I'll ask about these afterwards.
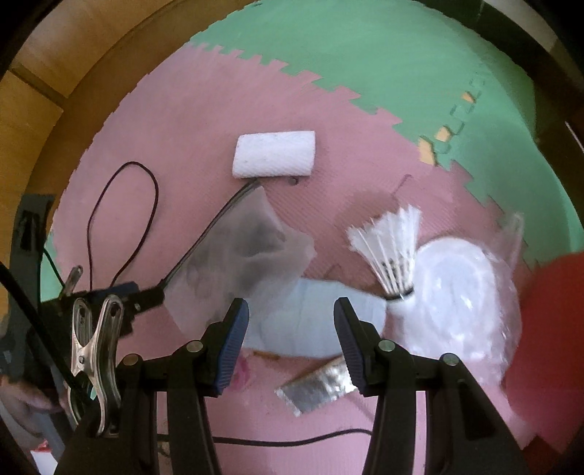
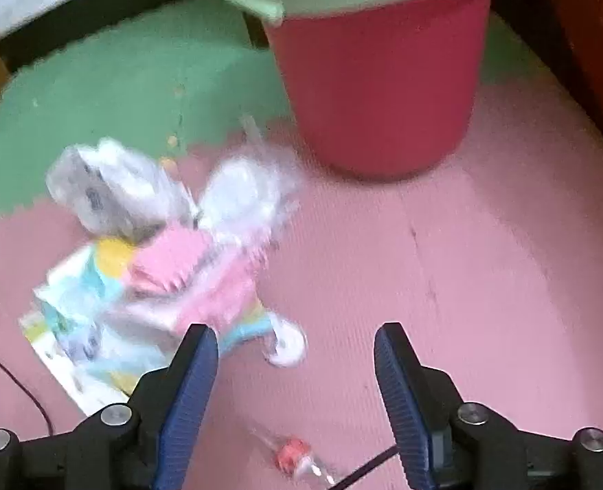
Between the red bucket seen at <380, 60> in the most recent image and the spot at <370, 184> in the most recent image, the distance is 18.7 cm.
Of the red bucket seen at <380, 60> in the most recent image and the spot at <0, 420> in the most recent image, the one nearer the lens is the red bucket seen at <380, 60> in the most recent image.
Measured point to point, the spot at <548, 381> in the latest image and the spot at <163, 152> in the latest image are 54.2 cm apart.
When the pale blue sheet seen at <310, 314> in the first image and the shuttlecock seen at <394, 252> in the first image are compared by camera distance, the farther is the pale blue sheet.
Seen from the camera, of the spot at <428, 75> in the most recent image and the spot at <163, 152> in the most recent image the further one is the spot at <163, 152> in the most recent image.
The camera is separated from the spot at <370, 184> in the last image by 46.0 cm.
